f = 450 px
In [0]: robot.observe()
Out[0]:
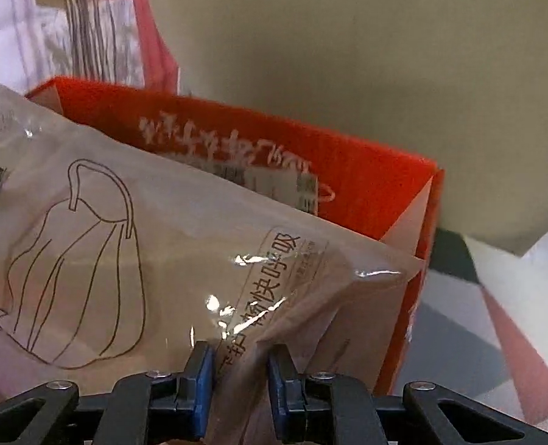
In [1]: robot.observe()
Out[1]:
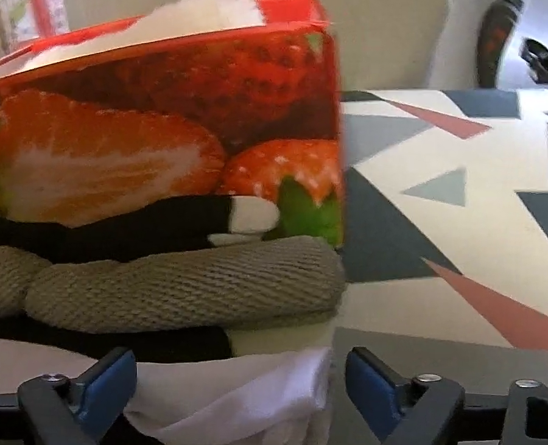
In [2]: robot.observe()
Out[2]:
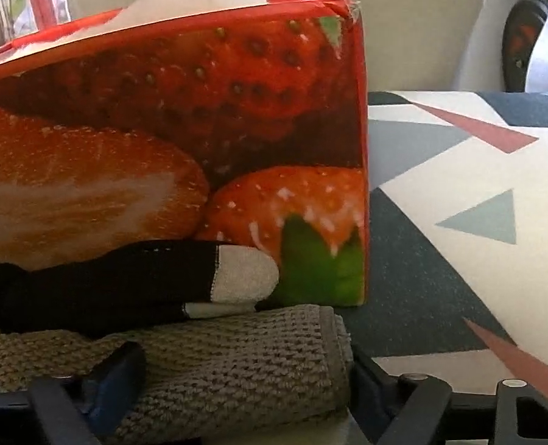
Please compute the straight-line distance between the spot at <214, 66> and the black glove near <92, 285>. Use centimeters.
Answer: 9.8
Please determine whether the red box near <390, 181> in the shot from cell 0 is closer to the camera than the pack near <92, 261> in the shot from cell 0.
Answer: no
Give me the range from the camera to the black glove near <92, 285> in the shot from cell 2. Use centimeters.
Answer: 17.2
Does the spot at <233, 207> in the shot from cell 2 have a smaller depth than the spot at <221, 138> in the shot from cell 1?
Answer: yes
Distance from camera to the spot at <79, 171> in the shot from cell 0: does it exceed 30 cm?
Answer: no
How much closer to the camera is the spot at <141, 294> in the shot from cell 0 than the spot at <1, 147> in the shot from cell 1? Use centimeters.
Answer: 7.4
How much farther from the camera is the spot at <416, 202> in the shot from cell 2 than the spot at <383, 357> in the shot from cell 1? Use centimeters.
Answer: 7.5
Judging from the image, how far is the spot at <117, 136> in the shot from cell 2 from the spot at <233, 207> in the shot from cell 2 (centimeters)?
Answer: 5.1
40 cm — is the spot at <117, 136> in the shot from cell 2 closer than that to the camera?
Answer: yes
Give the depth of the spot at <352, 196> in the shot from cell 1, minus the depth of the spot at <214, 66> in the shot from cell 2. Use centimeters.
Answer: 16.7
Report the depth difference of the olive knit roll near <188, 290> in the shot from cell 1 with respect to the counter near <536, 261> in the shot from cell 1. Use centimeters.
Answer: -3.3
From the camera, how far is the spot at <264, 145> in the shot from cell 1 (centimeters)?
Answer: 22.4
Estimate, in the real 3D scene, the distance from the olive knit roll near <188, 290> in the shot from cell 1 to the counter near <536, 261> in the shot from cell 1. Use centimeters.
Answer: 19.0
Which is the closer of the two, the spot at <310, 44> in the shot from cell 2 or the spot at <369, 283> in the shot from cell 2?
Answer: spot at <310, 44> in the shot from cell 2
